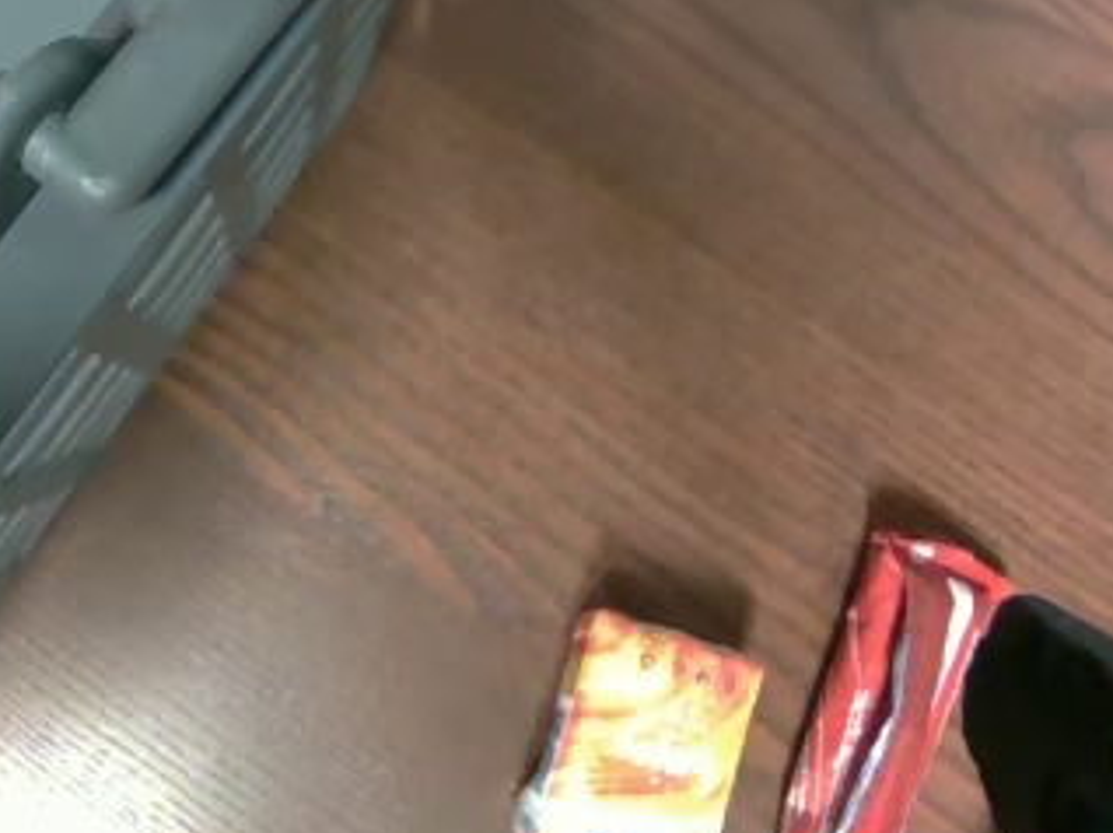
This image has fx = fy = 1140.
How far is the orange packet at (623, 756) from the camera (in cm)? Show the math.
True size: about 5.2 cm
Opposite edges: (555, 735), (729, 790)
Size in pixels = sqrt((729 - 555)^2 + (790 - 735)^2) = 182 px
Distance = focal length * true size / size in pixels = 1140 * 5.2 / 182 = 32.6 cm
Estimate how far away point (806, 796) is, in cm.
34.4
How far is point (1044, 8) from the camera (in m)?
0.412
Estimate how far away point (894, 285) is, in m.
0.388
